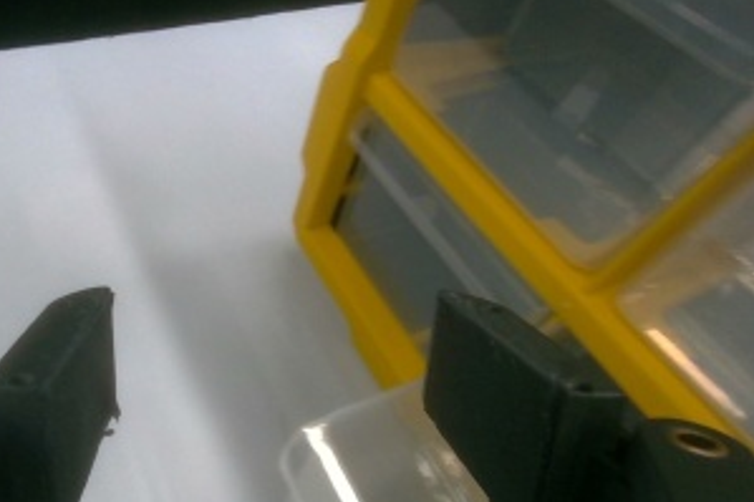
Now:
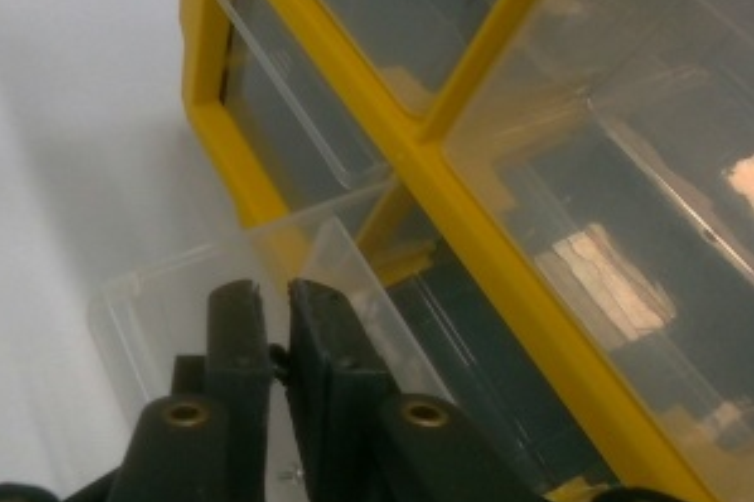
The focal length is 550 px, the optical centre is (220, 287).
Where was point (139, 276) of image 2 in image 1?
[337, 420]
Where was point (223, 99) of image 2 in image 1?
[335, 224]
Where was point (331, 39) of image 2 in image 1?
[484, 191]
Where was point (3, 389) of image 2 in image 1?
out of view
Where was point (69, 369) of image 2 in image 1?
[198, 490]
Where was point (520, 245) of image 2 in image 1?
[713, 400]
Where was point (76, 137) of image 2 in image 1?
[191, 255]
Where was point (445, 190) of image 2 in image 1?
[621, 341]
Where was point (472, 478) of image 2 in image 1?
on the gripper
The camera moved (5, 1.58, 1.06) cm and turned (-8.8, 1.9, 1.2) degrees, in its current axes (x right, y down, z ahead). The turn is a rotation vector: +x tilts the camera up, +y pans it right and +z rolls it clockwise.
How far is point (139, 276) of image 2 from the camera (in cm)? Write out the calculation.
Match in image 1: (337, 420)
Lens distortion: small
With the camera's turn undone = (337, 420) rotated by (8.8, -1.9, -1.2) degrees = (317, 330)
Parallax in x = 317 - 139 = 178 px
Pixels from centre = 317 - 220 = 97 px
Depth = (focal length · move right - pixels from centre · move ahead) / parallax = (550 · 5 - 97 · 1.06) / 178 = (2750 - 102.82) / 178 = 2647.18 / 178 = 14.9 cm
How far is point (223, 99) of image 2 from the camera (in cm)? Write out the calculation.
Match in image 1: (335, 224)
Lens distortion: small
With the camera's turn undone = (335, 224) rotated by (8.8, -1.9, -1.2) degrees = (317, 135)
Parallax in x = 317 - 223 = 94 px
Pixels from centre = 317 - 220 = 97 px
Depth = (focal length · move right - pixels from centre · move ahead) / parallax = (550 · 5 - 97 · 1.06) / 94 = (2750 - 102.82) / 94 = 2647.18 / 94 = 28.2 cm
